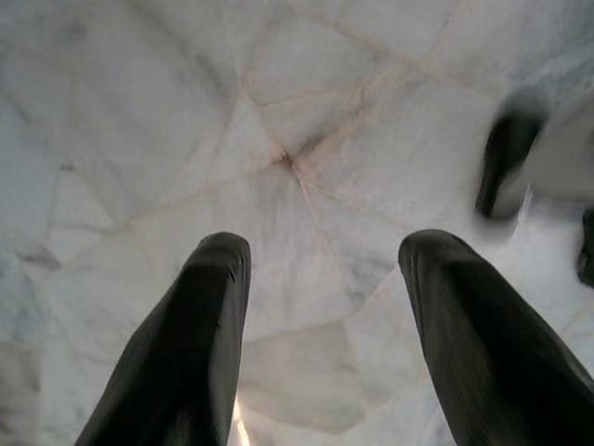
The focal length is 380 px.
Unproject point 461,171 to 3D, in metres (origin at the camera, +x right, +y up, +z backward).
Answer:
(0.246, 0.076, -0.577)

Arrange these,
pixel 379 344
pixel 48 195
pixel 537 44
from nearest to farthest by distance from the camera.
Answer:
pixel 537 44 → pixel 379 344 → pixel 48 195

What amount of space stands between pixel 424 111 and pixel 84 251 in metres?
0.74

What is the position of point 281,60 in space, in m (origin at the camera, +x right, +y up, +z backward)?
(-0.032, 0.252, -0.590)

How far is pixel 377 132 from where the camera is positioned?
58.9 centimetres

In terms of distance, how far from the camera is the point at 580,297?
0.59 meters

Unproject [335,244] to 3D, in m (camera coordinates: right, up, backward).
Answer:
(0.058, -0.041, -0.654)

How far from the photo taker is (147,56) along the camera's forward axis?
2.097ft

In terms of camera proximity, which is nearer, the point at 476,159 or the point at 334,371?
the point at 476,159

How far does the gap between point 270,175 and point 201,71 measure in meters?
0.21

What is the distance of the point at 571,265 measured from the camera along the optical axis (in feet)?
1.90

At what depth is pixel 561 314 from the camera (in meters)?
0.60

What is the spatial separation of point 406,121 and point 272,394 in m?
0.59

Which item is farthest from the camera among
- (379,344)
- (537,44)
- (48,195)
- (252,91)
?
(48,195)

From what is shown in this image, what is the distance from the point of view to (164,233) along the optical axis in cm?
72.8

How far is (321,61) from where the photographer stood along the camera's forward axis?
578 millimetres

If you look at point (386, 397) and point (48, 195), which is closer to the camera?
point (386, 397)

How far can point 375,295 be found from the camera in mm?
663

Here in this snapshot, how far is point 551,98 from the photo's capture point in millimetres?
524

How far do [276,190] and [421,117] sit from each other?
0.860 ft

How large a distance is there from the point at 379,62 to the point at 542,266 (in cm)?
40.5

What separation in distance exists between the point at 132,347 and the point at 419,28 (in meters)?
0.59

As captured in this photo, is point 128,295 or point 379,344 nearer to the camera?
point 379,344
